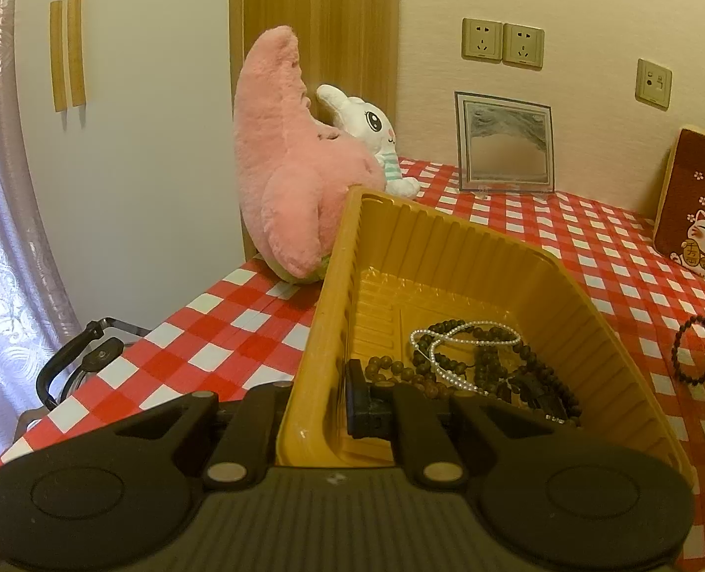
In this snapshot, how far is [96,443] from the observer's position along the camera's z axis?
5.8cm

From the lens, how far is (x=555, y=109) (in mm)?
601

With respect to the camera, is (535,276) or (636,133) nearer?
(535,276)

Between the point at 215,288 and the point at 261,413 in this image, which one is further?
the point at 215,288

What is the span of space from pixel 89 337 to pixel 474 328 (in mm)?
458

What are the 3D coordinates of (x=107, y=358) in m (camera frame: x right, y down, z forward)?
(-0.247, 0.075, 0.308)

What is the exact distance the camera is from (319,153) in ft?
0.957

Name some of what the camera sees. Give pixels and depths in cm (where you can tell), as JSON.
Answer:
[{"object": "white pearl strand", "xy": [434, 360]}, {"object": "dark bead bracelet", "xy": [696, 353]}, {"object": "red-and-white checked bench", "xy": [227, 329], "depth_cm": 29.2}, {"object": "pink plush star", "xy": [291, 181], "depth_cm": 27.2}, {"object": "white plush bunny", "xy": [374, 131], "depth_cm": 43.9}, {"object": "ribbed yellow plastic tray", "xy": [444, 240], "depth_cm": 31.1}]

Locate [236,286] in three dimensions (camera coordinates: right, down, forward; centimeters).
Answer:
(-11.2, 0.1, 34.6)

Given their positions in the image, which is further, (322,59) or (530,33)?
(530,33)

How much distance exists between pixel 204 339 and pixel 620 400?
306 millimetres

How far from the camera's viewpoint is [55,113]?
0.468 metres

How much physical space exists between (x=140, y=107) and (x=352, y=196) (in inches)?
13.21

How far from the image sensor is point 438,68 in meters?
0.661

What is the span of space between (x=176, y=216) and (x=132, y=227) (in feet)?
0.416

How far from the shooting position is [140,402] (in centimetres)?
21.6

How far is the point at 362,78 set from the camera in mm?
543

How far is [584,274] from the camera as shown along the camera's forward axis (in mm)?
398
